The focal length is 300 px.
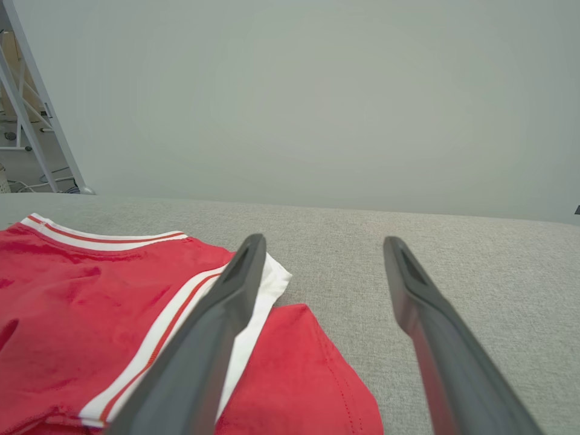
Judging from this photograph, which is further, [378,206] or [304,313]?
[378,206]

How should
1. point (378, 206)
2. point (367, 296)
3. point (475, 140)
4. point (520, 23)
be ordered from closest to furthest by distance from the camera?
point (367, 296) → point (520, 23) → point (475, 140) → point (378, 206)

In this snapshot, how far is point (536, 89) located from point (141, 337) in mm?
620

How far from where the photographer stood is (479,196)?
0.56 meters

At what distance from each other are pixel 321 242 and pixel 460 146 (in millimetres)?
368

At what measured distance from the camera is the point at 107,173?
766mm

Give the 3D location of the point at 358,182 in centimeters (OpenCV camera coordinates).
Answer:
(14.1, -7.2, 60.3)

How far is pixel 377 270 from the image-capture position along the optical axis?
11.15 inches

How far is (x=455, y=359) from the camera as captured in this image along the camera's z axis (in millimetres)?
61

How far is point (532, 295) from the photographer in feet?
0.81

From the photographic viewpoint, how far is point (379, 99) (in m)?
0.51

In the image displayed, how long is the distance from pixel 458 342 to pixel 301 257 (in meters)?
0.24

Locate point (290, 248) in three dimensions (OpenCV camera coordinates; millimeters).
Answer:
(1, 33, 322)

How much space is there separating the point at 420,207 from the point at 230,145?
0.42m

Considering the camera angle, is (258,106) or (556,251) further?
(258,106)

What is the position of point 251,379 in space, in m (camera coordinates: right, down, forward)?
(-0.022, 0.091, 0.168)

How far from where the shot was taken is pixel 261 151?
24.49 inches

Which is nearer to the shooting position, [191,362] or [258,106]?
[191,362]

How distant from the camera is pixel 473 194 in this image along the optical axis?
0.56 metres

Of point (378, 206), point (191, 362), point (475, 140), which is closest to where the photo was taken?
point (191, 362)

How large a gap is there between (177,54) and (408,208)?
540 millimetres

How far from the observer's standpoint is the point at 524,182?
1.707 feet

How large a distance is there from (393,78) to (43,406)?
0.56m
